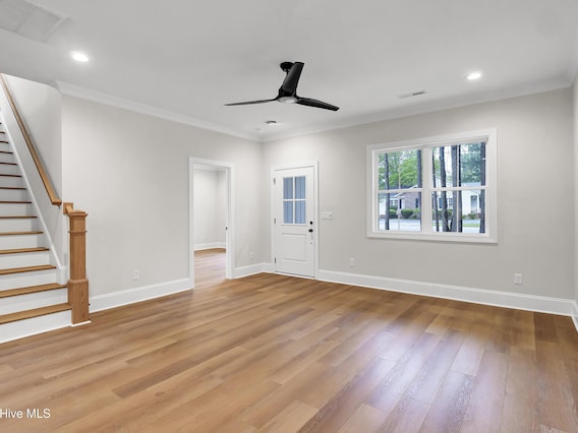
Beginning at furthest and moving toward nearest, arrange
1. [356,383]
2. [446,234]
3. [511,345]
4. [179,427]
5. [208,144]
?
[208,144]
[446,234]
[511,345]
[356,383]
[179,427]

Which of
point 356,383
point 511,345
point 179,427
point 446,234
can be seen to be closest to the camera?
point 179,427

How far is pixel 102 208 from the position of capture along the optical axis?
4.10m

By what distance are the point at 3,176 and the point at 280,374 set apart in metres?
5.03

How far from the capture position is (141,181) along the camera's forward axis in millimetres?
4527

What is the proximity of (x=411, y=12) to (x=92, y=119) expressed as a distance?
149 inches

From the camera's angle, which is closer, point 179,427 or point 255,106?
point 179,427

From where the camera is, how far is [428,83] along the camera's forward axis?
3.88 metres

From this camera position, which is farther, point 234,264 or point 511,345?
point 234,264

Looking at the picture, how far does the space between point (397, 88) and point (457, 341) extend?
2973 millimetres

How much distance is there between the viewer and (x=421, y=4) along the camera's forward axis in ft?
7.77

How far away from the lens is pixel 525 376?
2438 millimetres

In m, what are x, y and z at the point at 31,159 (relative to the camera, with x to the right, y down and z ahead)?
(-3.65, -0.81, 4.48)

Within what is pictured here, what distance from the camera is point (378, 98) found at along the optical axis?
4372mm

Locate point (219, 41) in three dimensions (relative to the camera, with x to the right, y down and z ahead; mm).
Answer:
(-623, -1564, 2842)

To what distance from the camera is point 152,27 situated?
8.63ft

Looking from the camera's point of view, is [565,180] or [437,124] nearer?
[565,180]

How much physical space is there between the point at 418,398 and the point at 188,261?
3904mm

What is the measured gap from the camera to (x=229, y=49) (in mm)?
2993

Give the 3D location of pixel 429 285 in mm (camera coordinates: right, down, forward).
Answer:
(2042, 998, 4668)

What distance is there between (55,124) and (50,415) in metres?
3.35

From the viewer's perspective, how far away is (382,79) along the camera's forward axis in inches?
148

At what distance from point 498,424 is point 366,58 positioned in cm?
314
